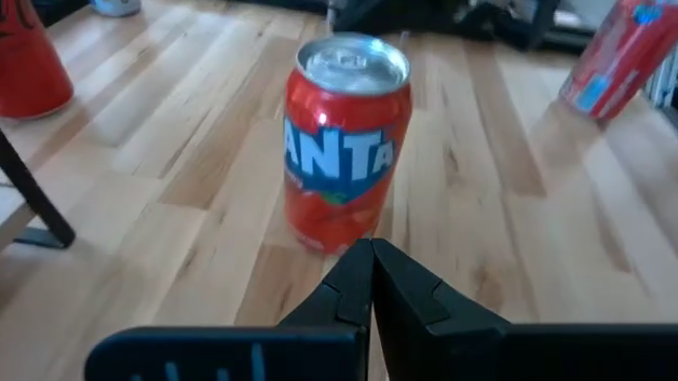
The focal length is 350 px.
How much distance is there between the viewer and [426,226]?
0.261 m

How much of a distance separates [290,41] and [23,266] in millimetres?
356

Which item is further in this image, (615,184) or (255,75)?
(255,75)

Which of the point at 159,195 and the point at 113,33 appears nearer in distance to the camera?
the point at 159,195

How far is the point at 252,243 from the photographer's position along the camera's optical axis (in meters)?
0.236

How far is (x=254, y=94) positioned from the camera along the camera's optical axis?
1.165 ft

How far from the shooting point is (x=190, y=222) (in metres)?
0.242

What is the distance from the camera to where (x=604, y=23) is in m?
0.349

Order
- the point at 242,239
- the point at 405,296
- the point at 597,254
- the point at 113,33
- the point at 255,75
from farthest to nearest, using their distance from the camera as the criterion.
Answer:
1. the point at 113,33
2. the point at 255,75
3. the point at 597,254
4. the point at 242,239
5. the point at 405,296

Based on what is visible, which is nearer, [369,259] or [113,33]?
[369,259]

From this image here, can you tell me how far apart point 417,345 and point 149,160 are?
0.908ft

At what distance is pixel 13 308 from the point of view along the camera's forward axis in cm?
19.1

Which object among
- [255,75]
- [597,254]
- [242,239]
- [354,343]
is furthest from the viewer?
[255,75]

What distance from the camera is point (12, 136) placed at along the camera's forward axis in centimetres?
28.0

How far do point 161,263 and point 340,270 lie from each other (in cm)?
17.9

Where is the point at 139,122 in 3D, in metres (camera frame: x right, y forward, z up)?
(-0.176, 0.308, 0.060)

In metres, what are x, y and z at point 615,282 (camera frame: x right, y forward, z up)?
(0.196, 0.243, -0.065)

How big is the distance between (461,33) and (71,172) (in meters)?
0.495

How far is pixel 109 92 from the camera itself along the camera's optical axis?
33.4cm

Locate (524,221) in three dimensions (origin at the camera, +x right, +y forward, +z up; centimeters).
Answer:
(14.6, 27.4, -2.5)

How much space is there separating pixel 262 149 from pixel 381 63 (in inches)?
6.18

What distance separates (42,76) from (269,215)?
8.67 inches

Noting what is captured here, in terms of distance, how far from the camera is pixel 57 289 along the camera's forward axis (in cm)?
20.0
